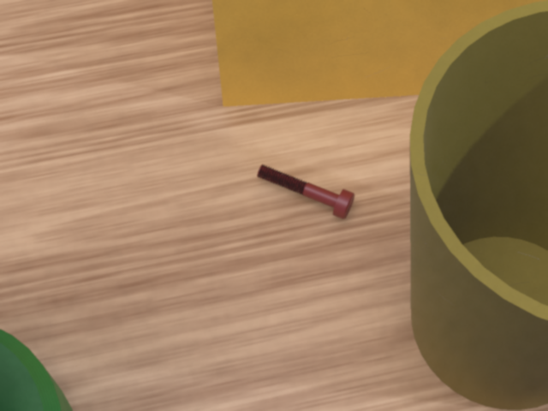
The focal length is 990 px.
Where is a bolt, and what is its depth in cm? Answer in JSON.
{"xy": [310, 190], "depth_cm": 32.5}
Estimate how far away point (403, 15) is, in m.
0.307
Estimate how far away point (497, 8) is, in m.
0.306
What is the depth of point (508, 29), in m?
0.234
